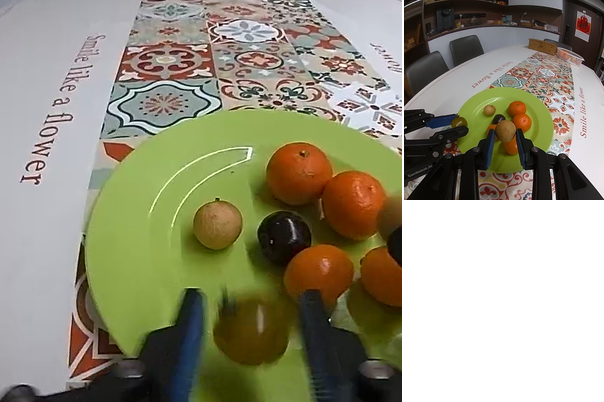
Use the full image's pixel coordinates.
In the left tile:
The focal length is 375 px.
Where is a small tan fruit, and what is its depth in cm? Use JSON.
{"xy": [218, 225], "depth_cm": 19.0}
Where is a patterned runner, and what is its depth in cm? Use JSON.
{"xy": [250, 33], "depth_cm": 45.1}
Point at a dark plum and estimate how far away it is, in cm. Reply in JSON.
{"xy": [284, 238], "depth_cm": 19.1}
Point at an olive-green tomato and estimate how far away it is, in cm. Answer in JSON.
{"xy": [250, 334], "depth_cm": 10.9}
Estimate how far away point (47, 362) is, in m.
0.15
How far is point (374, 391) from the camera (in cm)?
7.0
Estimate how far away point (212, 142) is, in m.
0.25
